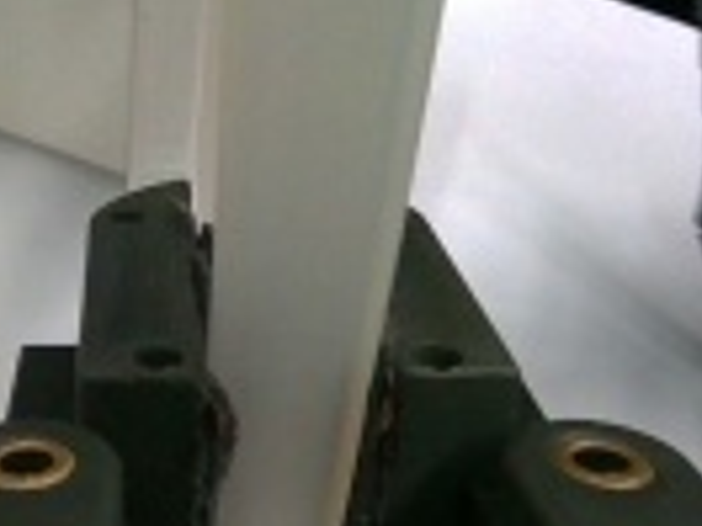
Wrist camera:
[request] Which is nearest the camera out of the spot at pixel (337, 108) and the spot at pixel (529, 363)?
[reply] In this photo, of the spot at pixel (337, 108) and the spot at pixel (529, 363), the one closer to the camera is the spot at pixel (337, 108).
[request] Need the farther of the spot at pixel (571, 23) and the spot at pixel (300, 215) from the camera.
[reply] Between the spot at pixel (571, 23) and the spot at pixel (300, 215), the greater distance from the camera belongs to the spot at pixel (571, 23).
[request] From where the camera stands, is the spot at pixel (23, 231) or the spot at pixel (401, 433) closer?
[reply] Comparing the spot at pixel (23, 231) and the spot at pixel (401, 433), the smaller distance from the camera belongs to the spot at pixel (401, 433).
